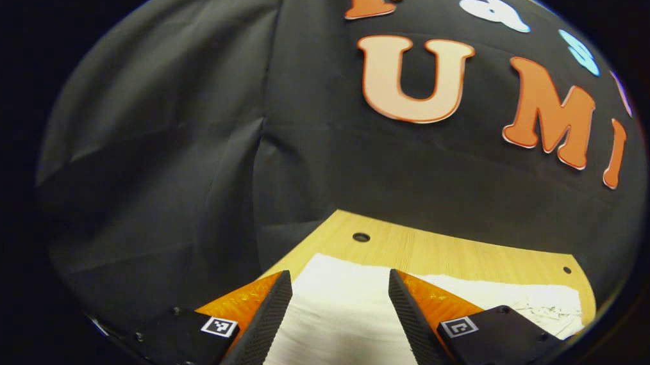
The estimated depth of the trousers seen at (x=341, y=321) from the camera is 0.256 metres.
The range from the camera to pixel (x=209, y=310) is 0.074 metres.
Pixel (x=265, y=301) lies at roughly 0.094 metres from the camera.
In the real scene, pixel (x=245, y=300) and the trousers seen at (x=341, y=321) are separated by 0.249 metres, point to point.
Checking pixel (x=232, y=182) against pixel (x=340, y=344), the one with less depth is pixel (x=340, y=344).
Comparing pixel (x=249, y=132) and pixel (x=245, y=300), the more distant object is pixel (x=249, y=132).
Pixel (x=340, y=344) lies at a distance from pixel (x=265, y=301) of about 0.227 metres.
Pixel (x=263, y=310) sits 0.083 metres from the camera.
